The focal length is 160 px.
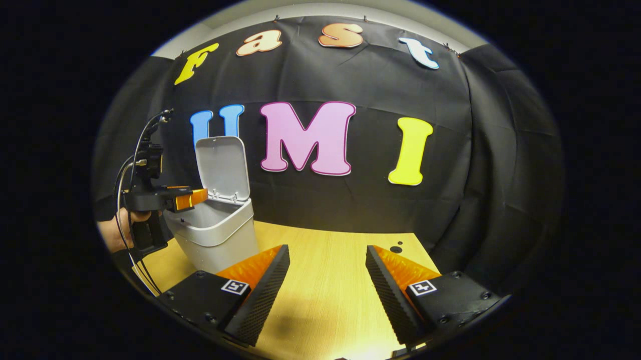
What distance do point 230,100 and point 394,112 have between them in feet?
2.150

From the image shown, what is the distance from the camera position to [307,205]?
669 mm

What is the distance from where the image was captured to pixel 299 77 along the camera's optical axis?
46.5cm

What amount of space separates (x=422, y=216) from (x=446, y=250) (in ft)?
1.071

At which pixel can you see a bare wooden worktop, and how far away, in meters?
[325, 270], 0.471 meters

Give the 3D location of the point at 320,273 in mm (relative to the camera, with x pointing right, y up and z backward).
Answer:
(-6, -334, -456)

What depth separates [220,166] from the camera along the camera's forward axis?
37.0 cm

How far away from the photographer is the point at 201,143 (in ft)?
1.108

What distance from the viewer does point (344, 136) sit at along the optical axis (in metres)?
0.530

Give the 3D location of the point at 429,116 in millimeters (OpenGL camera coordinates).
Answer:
(432, 313, -479)

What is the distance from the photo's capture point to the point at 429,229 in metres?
0.666

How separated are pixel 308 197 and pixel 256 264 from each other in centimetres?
54.7

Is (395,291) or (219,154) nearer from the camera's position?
(395,291)

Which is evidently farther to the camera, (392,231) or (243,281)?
(392,231)

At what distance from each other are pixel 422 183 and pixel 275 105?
68.0 cm

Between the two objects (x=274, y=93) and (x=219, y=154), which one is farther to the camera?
(x=274, y=93)

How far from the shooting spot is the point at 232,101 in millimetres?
499

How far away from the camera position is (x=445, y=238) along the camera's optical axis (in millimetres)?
639
